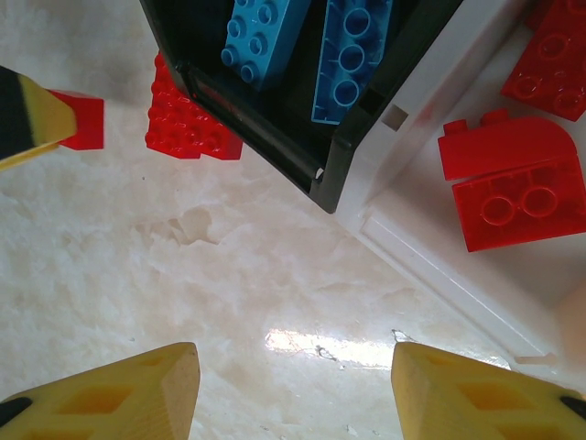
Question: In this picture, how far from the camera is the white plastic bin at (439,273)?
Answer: Roughly 15.7 centimeters

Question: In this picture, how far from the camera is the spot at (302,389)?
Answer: Roughly 24.8 centimeters

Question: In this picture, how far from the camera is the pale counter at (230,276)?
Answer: Roughly 25.7 centimeters

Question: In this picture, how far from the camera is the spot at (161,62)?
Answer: Roughly 22.6 centimeters

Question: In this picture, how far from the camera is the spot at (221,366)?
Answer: Roughly 27.5 centimeters

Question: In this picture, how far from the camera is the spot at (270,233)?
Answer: Roughly 23.7 centimeters

